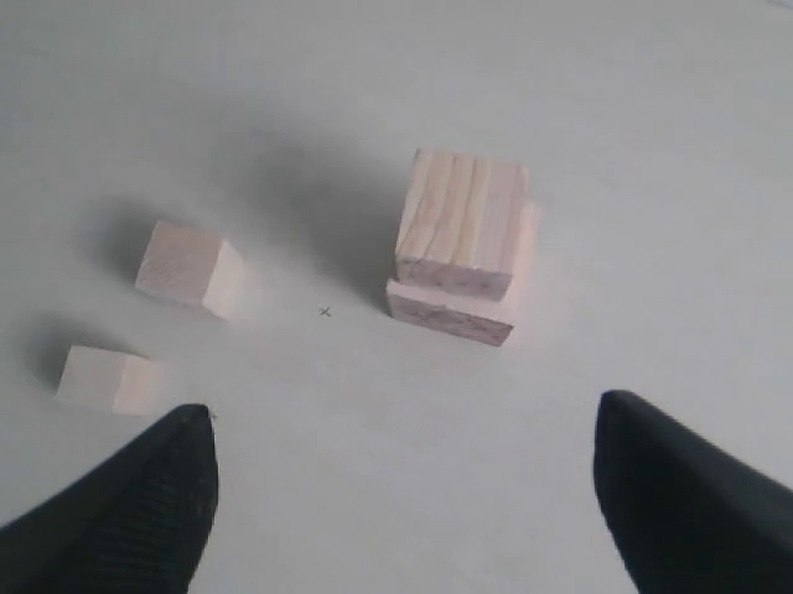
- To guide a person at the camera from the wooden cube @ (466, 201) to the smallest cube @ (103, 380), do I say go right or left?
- left
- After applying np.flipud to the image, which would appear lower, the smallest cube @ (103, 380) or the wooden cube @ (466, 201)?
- the wooden cube
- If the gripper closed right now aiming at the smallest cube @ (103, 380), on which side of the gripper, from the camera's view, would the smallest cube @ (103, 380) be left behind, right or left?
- left
